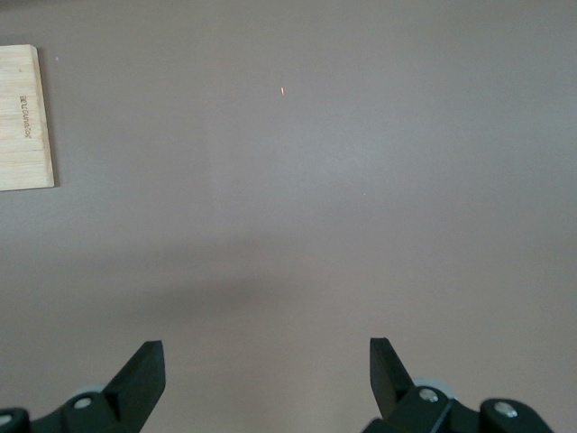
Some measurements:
In this picture, how far from the camera is the spot at pixel (361,225), in cm? Tell me briefly.
=> Roughly 63.1 cm.
Can you tell how far the spot at pixel (431,189) is from the camera, in cm? Tell me briefly.
=> The depth is 62.7 cm.
Tell me how far into the scene the spot at pixel (280,96) sits, measured from the camera. In cm, please. Tell me briefly.
=> It's roughly 61.1 cm from the lens.
distance camera the spot at pixel (126,308)
In cm, please. Tell me briefly.
=> Its depth is about 64.0 cm.
What's the distance to the spot at pixel (215,25) from the camera position, in cm? Tell me briefly.
=> About 60.0 cm from the camera.
Report the depth value at the spot at pixel (220,250). In cm, please. Tell me briefly.
=> Estimated at 63.2 cm.
Distance of the spot at pixel (206,391) from the lens, in cm? Tell me briefly.
=> It's 65.4 cm away.
